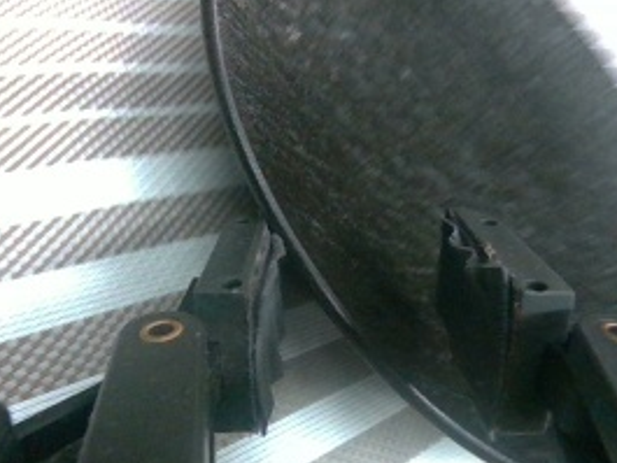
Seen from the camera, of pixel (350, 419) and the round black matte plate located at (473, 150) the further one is the round black matte plate located at (473, 150).
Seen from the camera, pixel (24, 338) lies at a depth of 95 mm.
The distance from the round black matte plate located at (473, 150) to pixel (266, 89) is 86 mm.
